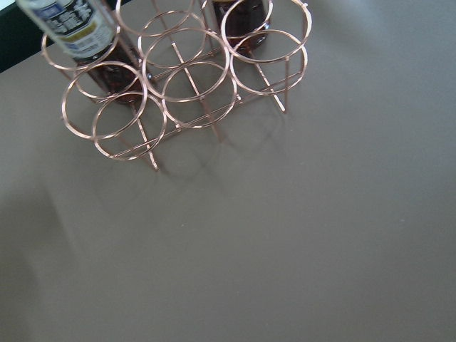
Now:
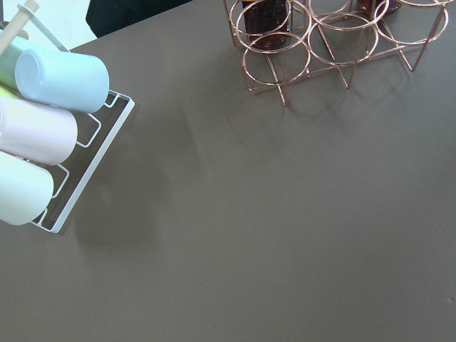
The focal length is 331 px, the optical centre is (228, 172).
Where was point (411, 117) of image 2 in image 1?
[288, 166]
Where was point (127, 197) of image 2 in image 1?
out of view
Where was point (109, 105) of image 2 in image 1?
out of view
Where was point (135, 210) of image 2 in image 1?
out of view
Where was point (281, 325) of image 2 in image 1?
out of view
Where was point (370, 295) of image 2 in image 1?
out of view
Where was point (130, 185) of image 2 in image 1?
out of view
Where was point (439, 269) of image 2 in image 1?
out of view
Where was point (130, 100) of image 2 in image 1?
out of view
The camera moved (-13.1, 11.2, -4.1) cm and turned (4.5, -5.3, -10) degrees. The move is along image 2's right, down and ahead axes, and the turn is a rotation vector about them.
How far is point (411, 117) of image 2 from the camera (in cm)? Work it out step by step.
Same point in image 1: (288, 166)
Lens distortion: small
With the camera's turn undone = (288, 166) rotated by (-4.5, 5.3, 10) degrees = (318, 206)
Shift in x = 318 - 411 = -93 px
Pixels from centre = 318 - 228 = 90 px
Depth = (focal length * move right - pixels from centre * move ahead) / shift = (331 * (-13.1) - 90 * (-4.1)) / (-93) = (-4336.1 - (-369)) / (-93) = -3967.1 / (-93) = 42.7 cm
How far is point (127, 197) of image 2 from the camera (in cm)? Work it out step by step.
Same point in image 1: out of view, so can't triangulate
Estimated depth ≈ 46.2 cm
